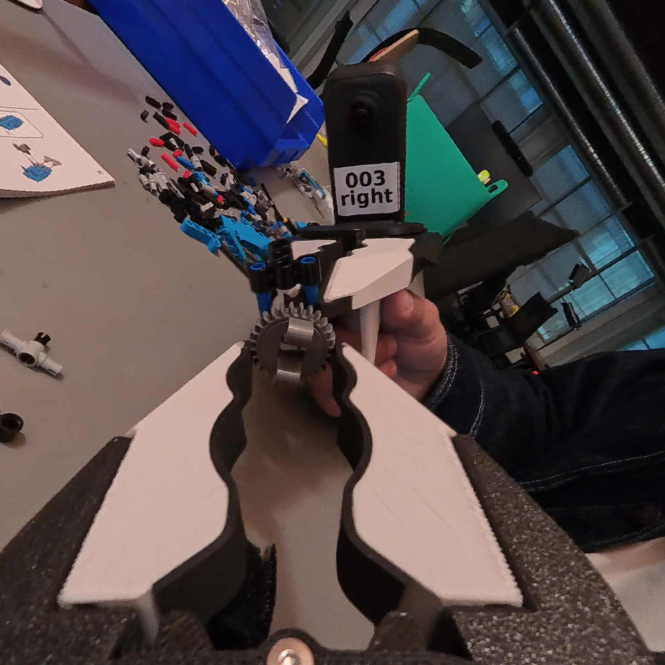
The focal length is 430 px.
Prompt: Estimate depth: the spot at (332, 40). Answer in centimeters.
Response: It's 305.3cm away.

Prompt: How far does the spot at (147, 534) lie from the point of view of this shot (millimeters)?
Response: 65mm or so.

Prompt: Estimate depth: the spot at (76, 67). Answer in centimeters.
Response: Roughly 35.5cm from the viewpoint.

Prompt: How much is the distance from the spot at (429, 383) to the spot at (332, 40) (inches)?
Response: That's roughly 130.8in.

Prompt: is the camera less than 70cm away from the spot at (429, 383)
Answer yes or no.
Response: Yes.

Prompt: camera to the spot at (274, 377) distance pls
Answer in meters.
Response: 0.138m.

